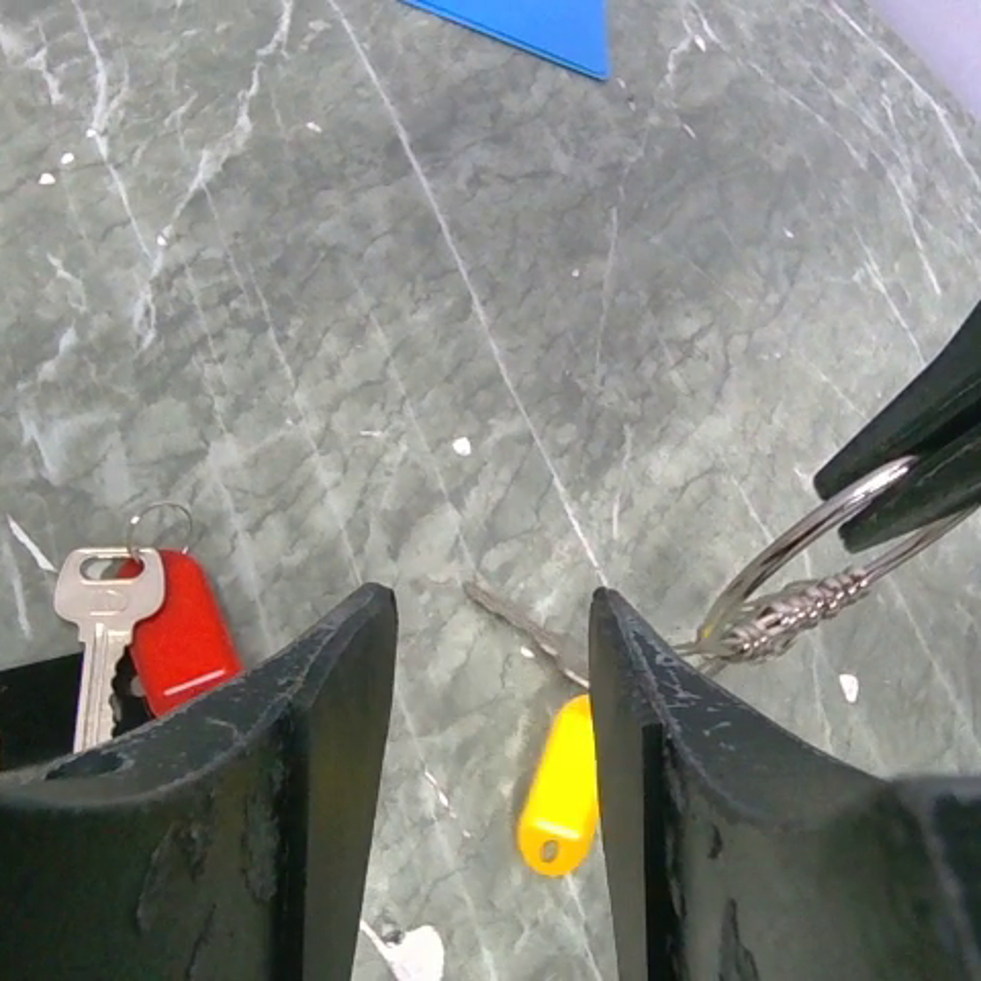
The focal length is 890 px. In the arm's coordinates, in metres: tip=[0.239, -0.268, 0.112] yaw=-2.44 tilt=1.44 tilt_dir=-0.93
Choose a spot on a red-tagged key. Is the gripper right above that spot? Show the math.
Red-tagged key: pixel (182, 652)
Spot straight below the gripper: (341, 741)
Error right in the picture ≈ -0.043 m
Error up in the picture ≈ 0.013 m
Picture right, in the arm's axes = (cos(yaw), sin(yaw)) = (cos(-2.44), sin(-2.44)) = (-0.764, -0.645)
Picture up, in the arm's axes = (-sin(yaw), cos(yaw)) = (0.645, -0.764)
Move = error right * picture right + error up * picture up = -0.043 * (-0.764, -0.645) + 0.013 * (0.645, -0.764) = (0.041, 0.018) m
New position = tip + move = (0.239, -0.268) + (0.041, 0.018) = (0.280, -0.250) m
Length of the move = sqrt(0.041^2 + 0.018^2) = 0.045 m
Lined up (within 0.02 m)? 0.045 >= 0.02, so no
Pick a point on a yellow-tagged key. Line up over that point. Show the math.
Yellow-tagged key: pixel (563, 808)
Spot straight below the gripper: (341, 741)
Error right in the picture ≈ 0.061 m
Error up in the picture ≈ -0.012 m
Picture right, in the arm's axes = (cos(yaw), sin(yaw)) = (cos(-2.44), sin(-2.44)) = (-0.764, -0.645)
Picture up, in the arm's axes = (-sin(yaw), cos(yaw)) = (0.645, -0.764)
Move = error right * picture right + error up * picture up = 0.061 * (-0.764, -0.645) + (-0.012) * (0.645, -0.764) = (-0.054, -0.030) m
New position = tip + move = (0.239, -0.268) + (-0.054, -0.030) = (0.185, -0.298) m
Length of the move = sqrt((-0.054)^2 + (-0.030)^2) = 0.062 m
Lined up before moving (within 0.02 m)? 0.062 >= 0.02, so no
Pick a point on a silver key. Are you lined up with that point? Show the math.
Silver key: pixel (105, 603)
Spot straight below the gripper: (341, 741)
Error right in the picture ≈ -0.062 m
Error up in the picture ≈ 0.022 m
Picture right, in the arm's axes = (cos(yaw), sin(yaw)) = (cos(-2.44), sin(-2.44)) = (-0.764, -0.645)
Picture up, in the arm's axes = (-sin(yaw), cos(yaw)) = (0.645, -0.764)
Move = error right * picture right + error up * picture up = -0.062 * (-0.764, -0.645) + 0.022 * (0.645, -0.764) = (0.062, 0.023) m
New position = tip + move = (0.239, -0.268) + (0.062, 0.023) = (0.301, -0.245) m
Length of the move = sqrt(0.062^2 + 0.023^2) = 0.066 m
Lined up (within 0.02 m)? 0.066 >= 0.02, so no
